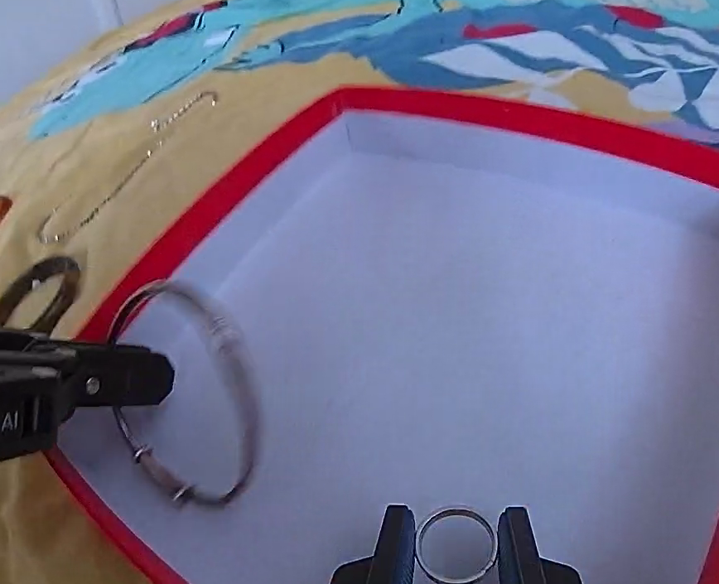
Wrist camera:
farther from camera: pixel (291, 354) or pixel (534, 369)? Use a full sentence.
Checking pixel (291, 354) against pixel (534, 369), the farther from the camera turns out to be pixel (291, 354).
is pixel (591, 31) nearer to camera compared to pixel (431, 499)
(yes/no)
no
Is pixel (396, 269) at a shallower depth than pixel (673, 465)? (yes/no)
no
